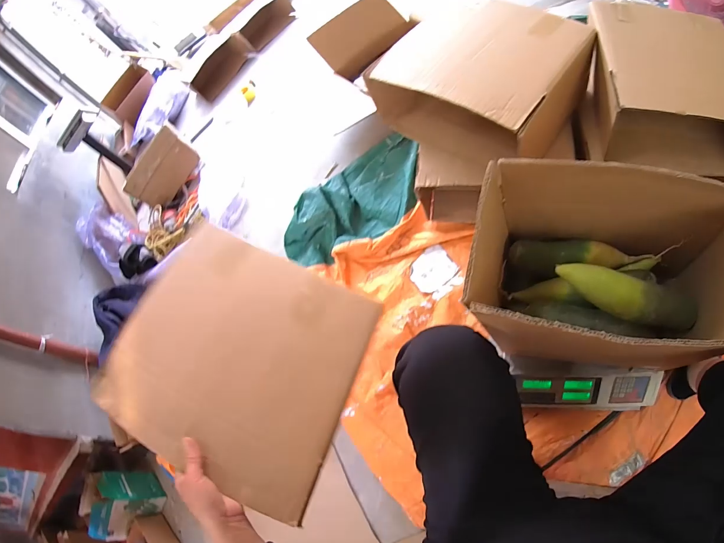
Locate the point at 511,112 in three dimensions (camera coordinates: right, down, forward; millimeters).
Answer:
(222, -249, 489)

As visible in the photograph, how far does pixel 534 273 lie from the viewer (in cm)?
51.3

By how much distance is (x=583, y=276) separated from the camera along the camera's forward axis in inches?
15.58

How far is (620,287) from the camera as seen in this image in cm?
37.6

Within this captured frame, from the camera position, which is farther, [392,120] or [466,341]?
[392,120]

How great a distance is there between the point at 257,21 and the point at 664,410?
262.1 centimetres

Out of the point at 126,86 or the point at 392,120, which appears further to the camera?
the point at 126,86

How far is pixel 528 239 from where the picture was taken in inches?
20.42

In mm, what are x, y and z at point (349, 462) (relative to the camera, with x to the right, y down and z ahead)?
(-50, 480, 833)

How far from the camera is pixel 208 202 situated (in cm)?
133.6

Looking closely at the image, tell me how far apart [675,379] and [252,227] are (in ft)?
4.40

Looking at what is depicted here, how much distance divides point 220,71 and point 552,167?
7.025 feet

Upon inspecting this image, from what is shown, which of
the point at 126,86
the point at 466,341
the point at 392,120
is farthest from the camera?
the point at 126,86

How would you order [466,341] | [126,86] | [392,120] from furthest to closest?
[126,86] > [392,120] > [466,341]

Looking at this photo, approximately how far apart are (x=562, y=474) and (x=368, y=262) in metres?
0.71

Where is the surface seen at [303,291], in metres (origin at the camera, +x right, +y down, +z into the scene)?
(-0.083, 0.027, 0.502)

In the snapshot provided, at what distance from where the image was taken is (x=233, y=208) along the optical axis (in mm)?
1352

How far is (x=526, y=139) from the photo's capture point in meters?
0.49

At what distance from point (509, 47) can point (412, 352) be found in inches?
22.62

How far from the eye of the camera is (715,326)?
1.036ft

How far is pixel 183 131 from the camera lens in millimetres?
2032

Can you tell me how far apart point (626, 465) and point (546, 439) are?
0.650 feet
